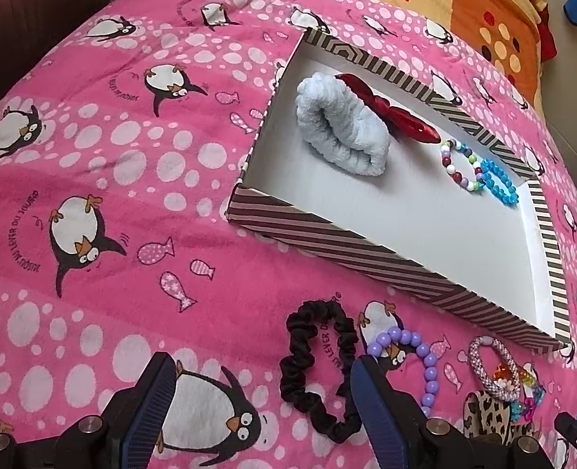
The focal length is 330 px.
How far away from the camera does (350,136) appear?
0.751 ft

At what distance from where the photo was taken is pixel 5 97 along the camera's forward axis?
0.581 ft

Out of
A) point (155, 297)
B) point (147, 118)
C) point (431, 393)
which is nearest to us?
point (155, 297)

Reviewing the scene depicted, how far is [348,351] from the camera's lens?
17.7cm

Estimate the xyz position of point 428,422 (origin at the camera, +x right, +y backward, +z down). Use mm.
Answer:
(38, -71, 47)

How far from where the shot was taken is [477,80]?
434mm

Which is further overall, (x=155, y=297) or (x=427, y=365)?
(x=427, y=365)

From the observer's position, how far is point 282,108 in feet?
0.841

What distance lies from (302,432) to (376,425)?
8.7 centimetres

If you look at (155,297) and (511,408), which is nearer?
(155,297)

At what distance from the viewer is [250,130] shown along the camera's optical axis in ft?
0.778

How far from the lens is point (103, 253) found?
16.0 cm

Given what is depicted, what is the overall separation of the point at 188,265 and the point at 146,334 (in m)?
0.044

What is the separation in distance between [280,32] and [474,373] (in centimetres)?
37.2

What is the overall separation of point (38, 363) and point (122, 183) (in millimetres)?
112

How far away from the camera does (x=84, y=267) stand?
153 millimetres

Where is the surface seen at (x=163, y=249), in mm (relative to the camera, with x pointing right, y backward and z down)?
(-68, -174, 7)

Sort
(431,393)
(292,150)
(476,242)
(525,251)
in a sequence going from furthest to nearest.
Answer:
(525,251)
(476,242)
(292,150)
(431,393)

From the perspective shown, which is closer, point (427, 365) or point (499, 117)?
point (427, 365)

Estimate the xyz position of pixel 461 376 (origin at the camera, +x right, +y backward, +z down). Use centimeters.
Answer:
(12.9, -20.5, 9.8)

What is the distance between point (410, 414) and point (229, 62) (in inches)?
11.30

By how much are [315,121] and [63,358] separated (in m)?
0.209

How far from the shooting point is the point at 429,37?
0.417 meters
